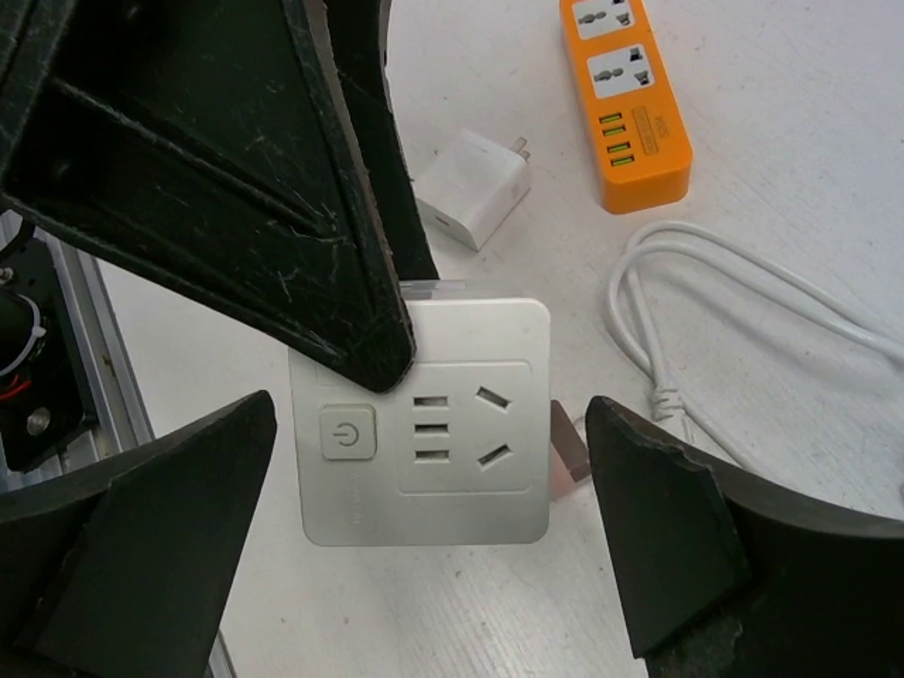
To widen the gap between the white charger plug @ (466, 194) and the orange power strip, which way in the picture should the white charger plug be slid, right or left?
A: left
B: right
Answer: A
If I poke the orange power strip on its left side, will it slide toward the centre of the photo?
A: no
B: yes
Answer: A
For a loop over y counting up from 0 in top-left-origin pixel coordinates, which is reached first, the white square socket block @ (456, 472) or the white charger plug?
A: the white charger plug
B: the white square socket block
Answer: A
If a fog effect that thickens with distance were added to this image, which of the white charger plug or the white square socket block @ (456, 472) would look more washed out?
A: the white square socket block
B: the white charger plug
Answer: B
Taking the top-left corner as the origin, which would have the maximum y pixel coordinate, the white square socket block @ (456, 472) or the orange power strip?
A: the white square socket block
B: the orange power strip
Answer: A
